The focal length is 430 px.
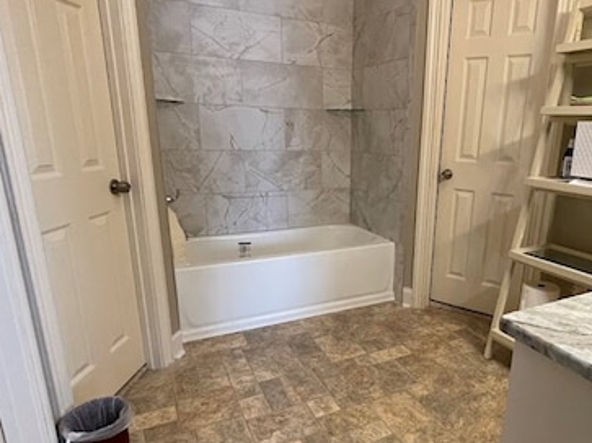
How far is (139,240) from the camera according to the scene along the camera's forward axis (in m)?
1.95

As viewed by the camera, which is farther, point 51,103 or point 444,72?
point 444,72

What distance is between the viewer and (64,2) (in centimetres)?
165

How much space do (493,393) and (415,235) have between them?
3.53ft

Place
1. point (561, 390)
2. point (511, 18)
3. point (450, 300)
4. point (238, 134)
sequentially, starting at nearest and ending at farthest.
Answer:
1. point (561, 390)
2. point (511, 18)
3. point (450, 300)
4. point (238, 134)

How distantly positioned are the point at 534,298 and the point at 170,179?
2271mm

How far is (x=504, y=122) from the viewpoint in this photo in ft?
7.14

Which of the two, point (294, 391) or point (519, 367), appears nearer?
point (519, 367)

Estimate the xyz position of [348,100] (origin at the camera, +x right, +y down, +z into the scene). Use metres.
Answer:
(0.41, -0.88, 3.17)

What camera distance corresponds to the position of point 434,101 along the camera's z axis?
2.35 metres

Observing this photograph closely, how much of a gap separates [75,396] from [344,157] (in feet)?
7.50

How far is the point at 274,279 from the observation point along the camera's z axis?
247cm

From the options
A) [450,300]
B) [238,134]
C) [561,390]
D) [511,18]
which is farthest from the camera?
[238,134]

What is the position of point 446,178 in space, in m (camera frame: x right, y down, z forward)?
(0.90, -0.25, 2.43)

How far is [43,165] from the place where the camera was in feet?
5.02

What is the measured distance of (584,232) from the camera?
1848 mm

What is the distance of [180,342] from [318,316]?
2.60 ft

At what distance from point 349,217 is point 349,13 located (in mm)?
1441

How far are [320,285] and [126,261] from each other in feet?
3.53

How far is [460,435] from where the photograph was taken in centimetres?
148

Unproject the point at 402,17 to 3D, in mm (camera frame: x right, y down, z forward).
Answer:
(639, -1182, 2497)

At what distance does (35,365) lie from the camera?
1.24 meters
